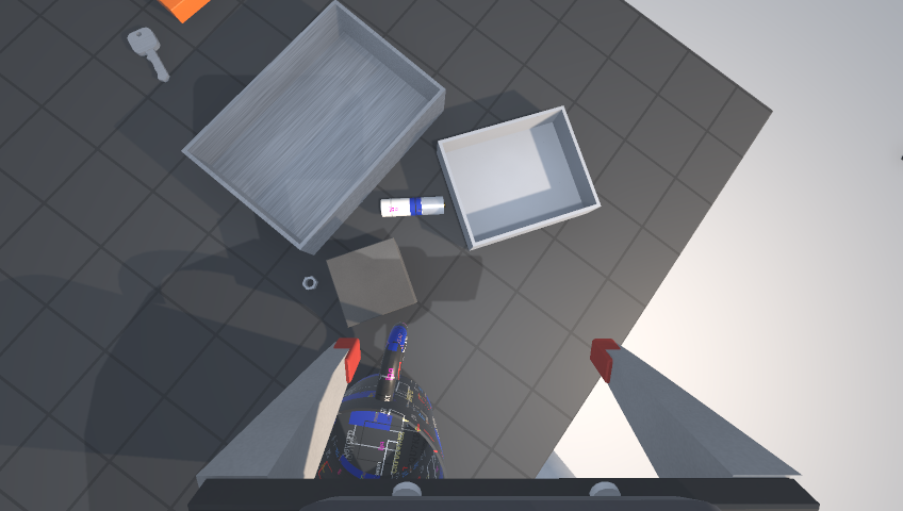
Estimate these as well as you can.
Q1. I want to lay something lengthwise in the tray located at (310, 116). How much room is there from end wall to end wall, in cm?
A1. 15.8cm

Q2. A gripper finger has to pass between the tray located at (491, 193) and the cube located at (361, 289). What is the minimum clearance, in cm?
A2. 5.4cm

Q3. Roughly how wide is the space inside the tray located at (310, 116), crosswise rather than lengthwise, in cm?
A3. 10.6cm

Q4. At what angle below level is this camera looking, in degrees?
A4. 82°

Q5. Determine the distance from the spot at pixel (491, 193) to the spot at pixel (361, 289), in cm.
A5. 13.4cm

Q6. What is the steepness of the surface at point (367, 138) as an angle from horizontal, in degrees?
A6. 0°

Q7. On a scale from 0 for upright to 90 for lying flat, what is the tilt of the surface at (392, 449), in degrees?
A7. 90°

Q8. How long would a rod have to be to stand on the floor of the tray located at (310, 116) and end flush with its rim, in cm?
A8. 2.9cm

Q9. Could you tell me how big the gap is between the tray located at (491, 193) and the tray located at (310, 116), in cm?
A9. 2.0cm

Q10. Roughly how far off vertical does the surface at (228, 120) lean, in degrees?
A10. 0°

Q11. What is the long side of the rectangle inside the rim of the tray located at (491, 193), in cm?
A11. 10.2cm

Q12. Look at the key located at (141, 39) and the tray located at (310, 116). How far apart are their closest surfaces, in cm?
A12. 7.4cm

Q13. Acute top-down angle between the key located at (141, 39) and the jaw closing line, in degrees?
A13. 59°

